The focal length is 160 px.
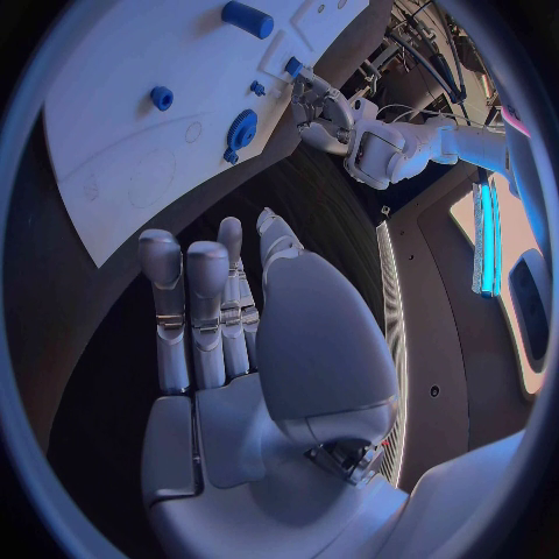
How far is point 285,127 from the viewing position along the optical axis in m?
0.378

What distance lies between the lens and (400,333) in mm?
1437

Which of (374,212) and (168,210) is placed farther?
(374,212)

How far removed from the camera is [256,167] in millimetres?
444

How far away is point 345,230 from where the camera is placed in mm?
1691

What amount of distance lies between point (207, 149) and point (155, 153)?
91mm

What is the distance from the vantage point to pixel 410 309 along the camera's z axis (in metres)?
1.456

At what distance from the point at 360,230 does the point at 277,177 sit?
5.203 feet

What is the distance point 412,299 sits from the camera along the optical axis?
1479mm

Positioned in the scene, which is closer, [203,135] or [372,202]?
[203,135]

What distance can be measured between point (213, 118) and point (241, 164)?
204 millimetres

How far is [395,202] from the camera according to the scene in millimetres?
2570

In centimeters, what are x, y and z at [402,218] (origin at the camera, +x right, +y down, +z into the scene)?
(246.5, -94.4, 237.6)

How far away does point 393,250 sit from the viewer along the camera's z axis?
2241 millimetres

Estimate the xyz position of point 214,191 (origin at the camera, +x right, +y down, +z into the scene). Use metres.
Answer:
(-0.138, -0.159, 0.321)

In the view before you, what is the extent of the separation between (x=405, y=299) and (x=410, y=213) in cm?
158.2

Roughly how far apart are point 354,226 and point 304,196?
3.476ft

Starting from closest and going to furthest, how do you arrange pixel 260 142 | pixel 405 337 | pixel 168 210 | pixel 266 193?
pixel 168 210
pixel 260 142
pixel 266 193
pixel 405 337

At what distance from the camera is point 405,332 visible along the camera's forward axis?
4.503 feet

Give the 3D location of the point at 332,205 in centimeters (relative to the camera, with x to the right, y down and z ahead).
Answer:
(65.4, -67.6, 166.0)

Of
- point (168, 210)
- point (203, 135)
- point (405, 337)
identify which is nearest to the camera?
point (203, 135)

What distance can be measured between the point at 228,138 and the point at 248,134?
32mm

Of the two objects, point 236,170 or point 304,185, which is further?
point 304,185
